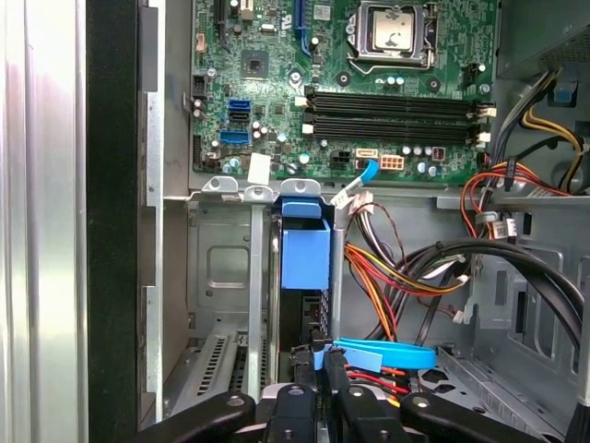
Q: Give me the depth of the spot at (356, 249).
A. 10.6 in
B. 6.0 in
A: A. 10.6 in
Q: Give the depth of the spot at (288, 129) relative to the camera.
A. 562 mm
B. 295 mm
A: B. 295 mm
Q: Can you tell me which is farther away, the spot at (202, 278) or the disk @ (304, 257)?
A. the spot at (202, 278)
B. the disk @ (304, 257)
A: A. the spot at (202, 278)
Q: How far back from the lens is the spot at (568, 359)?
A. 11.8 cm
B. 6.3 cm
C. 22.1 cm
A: C. 22.1 cm
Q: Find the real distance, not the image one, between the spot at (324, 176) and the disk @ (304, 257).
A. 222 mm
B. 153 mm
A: B. 153 mm
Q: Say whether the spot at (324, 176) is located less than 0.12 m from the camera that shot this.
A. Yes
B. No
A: B. No
